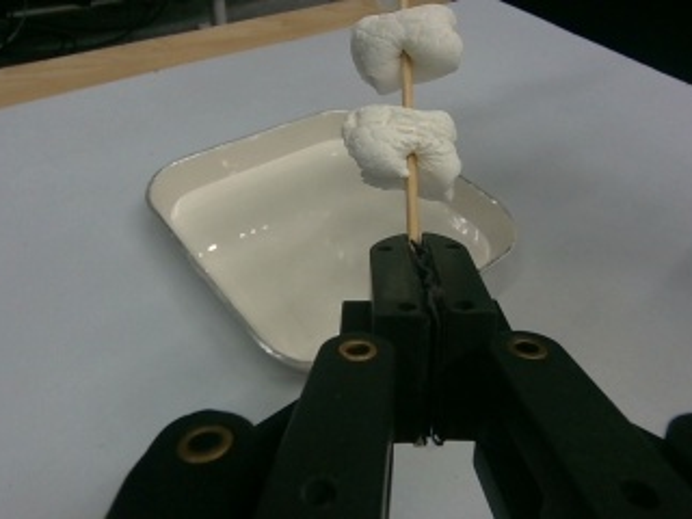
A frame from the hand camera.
Input: Find the depth of the spot at (563, 295). Use cm.
Output: 23.7
Input: Compare the spot at (284, 299) with the spot at (89, 202): which one is closer to the camera?
Output: spot at (284, 299)
Input: which one is more distant the spot at (109, 232) or the spot at (643, 115)
Output: spot at (643, 115)
Input: i need the depth for the spot at (431, 453)
Use cm.
Output: 17.9
Input: Is the gap between the camera and the spot at (29, 466) smaller than 10 centimeters? Write 1 for yes and 0 for no.
Output: 0
Input: What is the direct line distance between the spot at (29, 466) and the spot at (563, 295)? Use cm.
Output: 23.9
